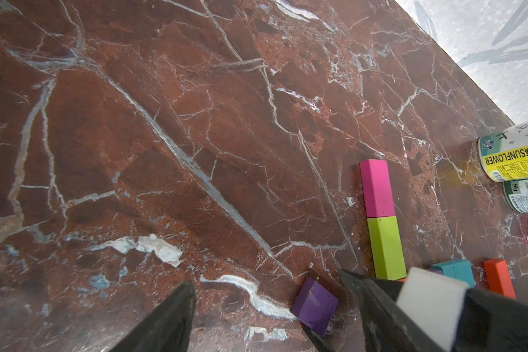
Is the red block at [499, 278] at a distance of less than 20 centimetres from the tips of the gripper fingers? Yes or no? no
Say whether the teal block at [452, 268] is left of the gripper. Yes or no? no
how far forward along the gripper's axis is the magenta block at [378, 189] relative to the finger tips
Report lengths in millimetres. ~127 millimetres
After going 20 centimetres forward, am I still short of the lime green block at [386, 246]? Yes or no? no
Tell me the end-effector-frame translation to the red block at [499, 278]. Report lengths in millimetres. right by 311 millimetres, then down by 154 millimetres, then forward by 126 millimetres
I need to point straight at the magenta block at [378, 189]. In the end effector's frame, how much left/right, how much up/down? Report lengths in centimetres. right by 11.1 centimetres, then down by 2.1 centimetres
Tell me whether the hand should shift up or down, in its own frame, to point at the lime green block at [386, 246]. down
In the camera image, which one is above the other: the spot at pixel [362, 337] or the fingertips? the fingertips
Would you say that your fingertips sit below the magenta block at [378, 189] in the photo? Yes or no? yes
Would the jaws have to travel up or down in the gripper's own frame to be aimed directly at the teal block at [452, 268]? down
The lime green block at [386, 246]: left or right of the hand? right
